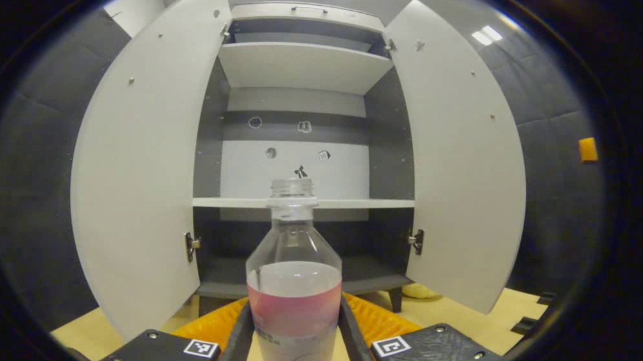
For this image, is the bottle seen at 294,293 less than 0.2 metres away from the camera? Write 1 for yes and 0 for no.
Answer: 1
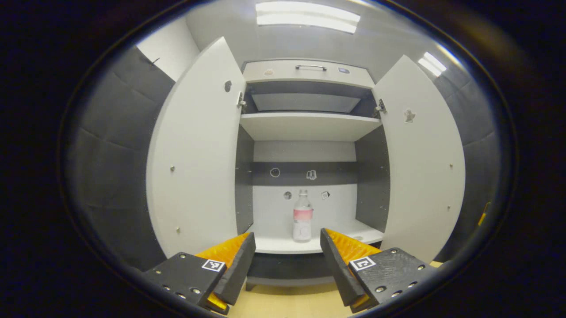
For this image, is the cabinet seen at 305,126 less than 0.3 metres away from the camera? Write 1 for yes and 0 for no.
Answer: 0
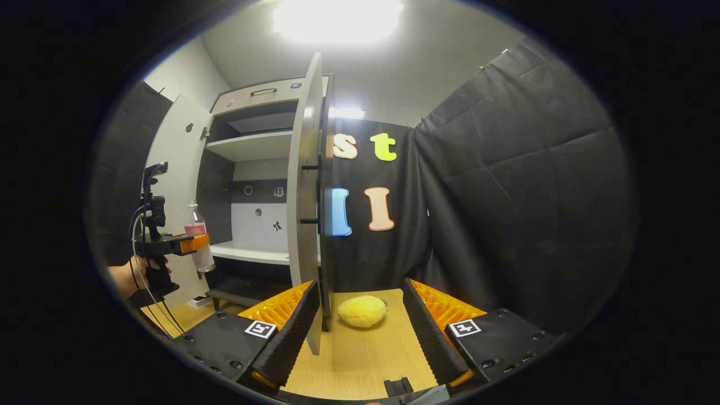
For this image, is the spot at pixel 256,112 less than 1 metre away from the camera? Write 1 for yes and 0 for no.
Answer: 1
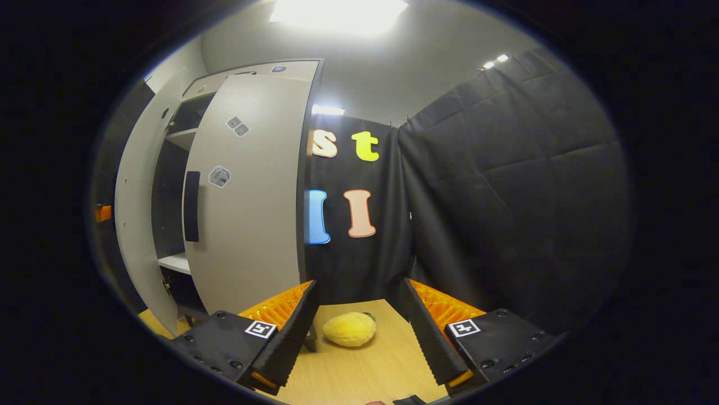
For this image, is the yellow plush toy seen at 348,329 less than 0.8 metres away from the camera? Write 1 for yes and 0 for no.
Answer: 1
